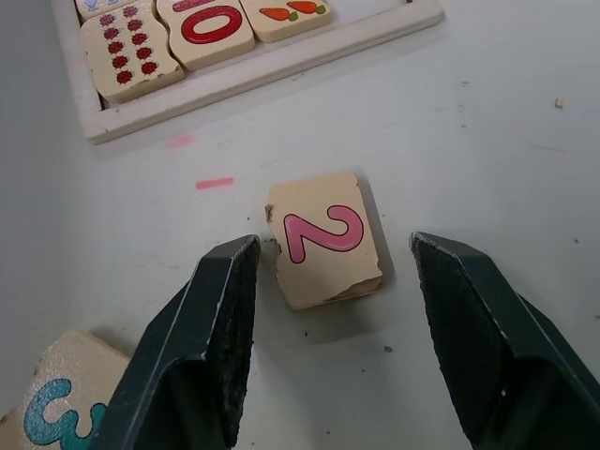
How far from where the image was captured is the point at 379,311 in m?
0.10

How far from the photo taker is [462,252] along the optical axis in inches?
3.42

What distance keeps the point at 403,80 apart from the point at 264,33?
5.0 centimetres

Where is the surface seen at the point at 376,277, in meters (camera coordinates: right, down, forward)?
(0.021, 0.014, 0.097)

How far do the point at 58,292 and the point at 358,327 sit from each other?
0.280 feet

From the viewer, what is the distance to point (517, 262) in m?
0.10

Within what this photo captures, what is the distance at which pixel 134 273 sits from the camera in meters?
0.11

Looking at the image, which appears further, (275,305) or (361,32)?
(361,32)

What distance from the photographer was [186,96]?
4.77 inches

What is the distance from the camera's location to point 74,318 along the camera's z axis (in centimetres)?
10.3

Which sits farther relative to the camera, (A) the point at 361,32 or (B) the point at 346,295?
(A) the point at 361,32

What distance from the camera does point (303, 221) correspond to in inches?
4.14

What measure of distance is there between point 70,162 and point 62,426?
77 mm

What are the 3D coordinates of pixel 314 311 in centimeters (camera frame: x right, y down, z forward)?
(0.5, 2.4, 10.1)

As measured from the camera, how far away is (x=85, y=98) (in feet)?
0.41

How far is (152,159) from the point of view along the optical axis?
0.388 feet

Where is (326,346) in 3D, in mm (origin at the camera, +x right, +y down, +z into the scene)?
(8, 32, 97)

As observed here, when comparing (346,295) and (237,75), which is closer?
(346,295)

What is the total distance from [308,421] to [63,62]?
0.14m

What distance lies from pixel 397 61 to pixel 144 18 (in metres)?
0.09

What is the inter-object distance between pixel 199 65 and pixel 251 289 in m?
0.08
